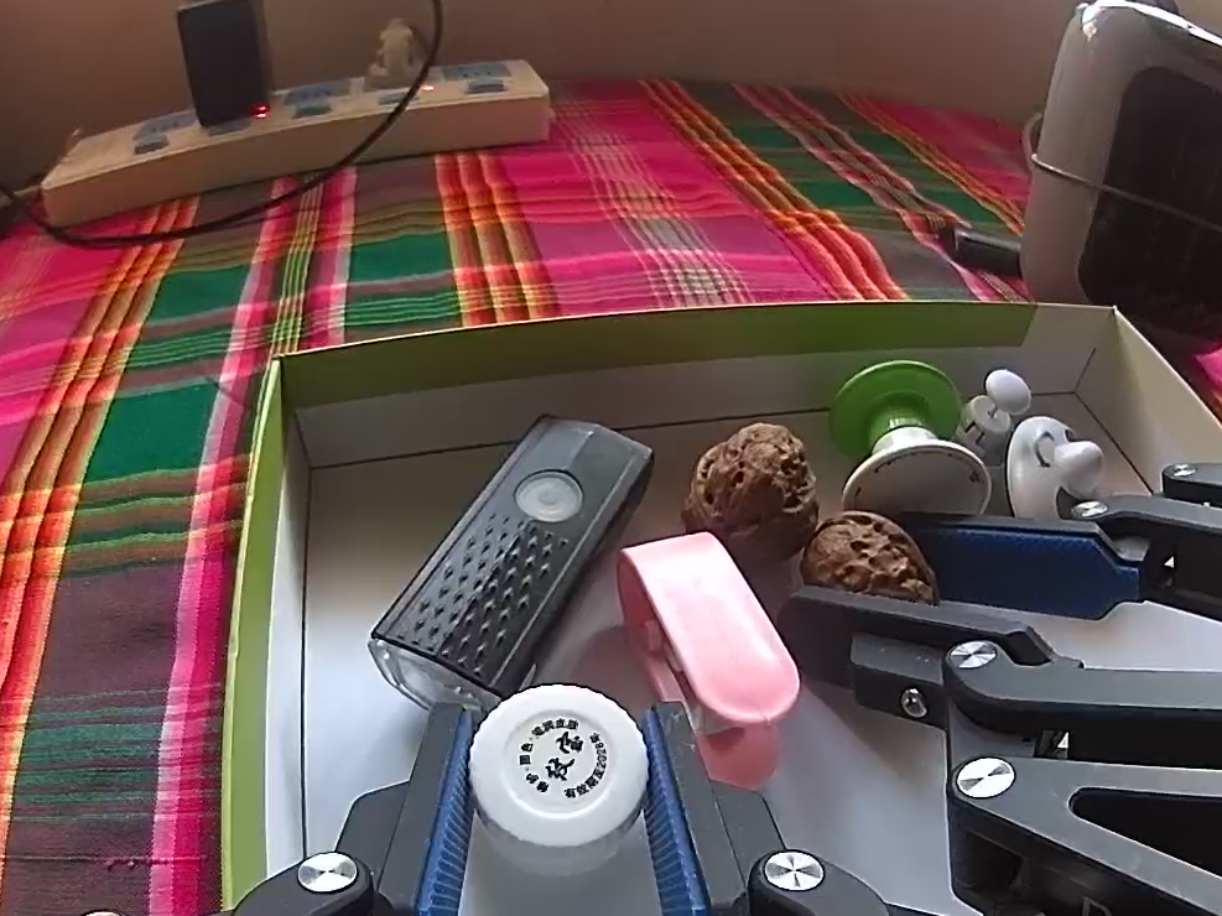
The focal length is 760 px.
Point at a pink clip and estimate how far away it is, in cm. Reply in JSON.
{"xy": [713, 631], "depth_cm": 12.3}
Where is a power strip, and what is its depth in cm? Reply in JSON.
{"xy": [311, 136], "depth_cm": 29.9}
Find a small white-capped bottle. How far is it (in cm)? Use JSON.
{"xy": [559, 780], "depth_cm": 10.5}
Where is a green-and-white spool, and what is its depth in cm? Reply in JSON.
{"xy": [899, 433], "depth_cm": 15.4}
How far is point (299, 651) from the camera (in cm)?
14.2
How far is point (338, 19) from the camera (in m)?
0.358
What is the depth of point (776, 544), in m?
0.143
